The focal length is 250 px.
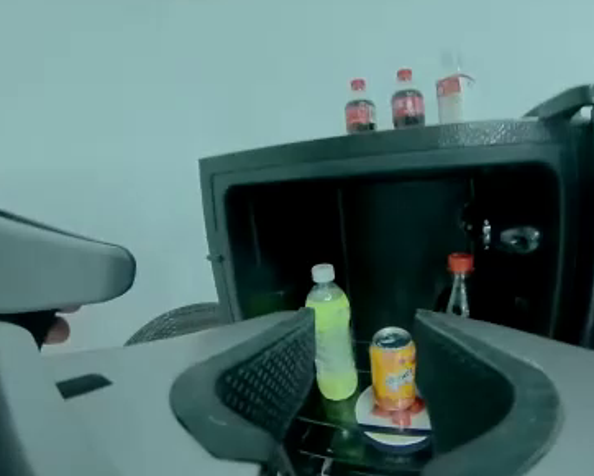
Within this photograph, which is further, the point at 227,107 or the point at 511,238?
the point at 227,107

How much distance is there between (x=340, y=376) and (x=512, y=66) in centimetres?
74.6

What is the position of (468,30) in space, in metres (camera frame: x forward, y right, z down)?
(0.363, 0.389, -0.493)

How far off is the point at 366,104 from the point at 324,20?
0.364 metres

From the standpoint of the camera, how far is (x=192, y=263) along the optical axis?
89.4cm

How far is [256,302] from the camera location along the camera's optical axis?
0.317m

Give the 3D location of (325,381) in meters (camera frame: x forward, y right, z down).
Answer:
(0.379, 0.036, 0.228)

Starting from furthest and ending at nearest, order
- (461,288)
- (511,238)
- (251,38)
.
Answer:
(251,38)
(461,288)
(511,238)

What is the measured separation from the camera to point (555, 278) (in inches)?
5.32

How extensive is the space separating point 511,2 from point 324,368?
90.7cm

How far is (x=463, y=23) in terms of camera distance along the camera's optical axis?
363 millimetres

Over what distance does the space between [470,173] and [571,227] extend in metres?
0.096

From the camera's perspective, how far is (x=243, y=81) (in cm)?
65.7

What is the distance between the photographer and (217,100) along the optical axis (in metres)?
0.709

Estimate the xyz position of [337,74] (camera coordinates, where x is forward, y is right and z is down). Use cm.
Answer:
(54.1, 8.6, -41.5)

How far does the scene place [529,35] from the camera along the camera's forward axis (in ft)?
0.960

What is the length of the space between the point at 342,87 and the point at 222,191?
469 mm

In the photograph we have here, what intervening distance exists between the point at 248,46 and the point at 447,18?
575 millimetres

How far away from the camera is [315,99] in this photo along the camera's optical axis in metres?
0.583

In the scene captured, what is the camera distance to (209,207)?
281 mm

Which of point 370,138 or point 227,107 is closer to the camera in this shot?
point 370,138

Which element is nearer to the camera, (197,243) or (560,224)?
(560,224)

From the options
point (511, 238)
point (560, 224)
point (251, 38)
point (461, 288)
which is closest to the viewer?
point (560, 224)
